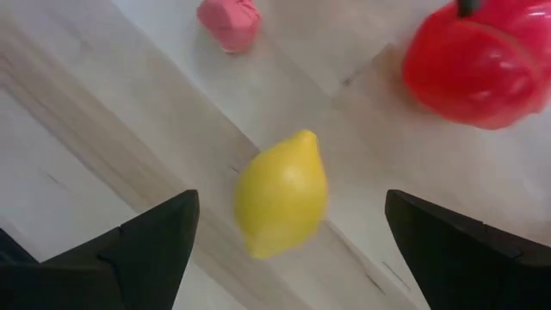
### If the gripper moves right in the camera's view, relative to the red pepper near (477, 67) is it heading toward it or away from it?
toward it

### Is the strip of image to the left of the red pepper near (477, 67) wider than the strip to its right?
yes

